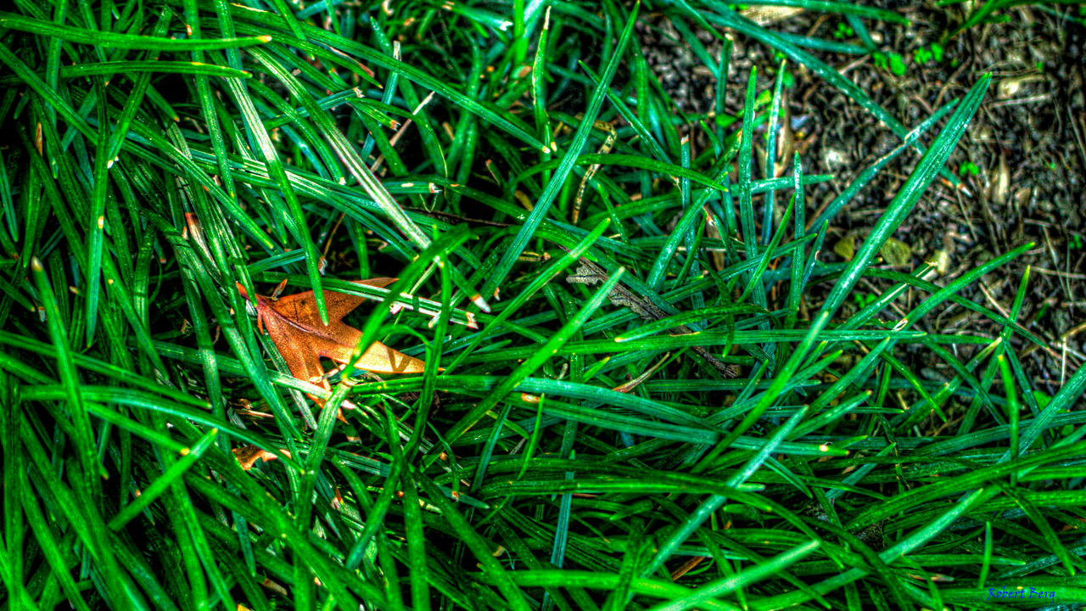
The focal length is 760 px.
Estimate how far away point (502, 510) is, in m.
0.30
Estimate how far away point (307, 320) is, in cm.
30.6
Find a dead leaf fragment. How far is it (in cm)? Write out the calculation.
Pixel: (321, 337)
Endpoints: (239, 291), (423, 366)
Span in pixels = √((423 - 239)² + (366 - 291)²) = 199 px
Physical span ≈ 8.0 cm
Depth = focal length × physical span / span in pixels = 760 × 8.0 / 199 = 30.6 cm
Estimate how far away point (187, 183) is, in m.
0.31
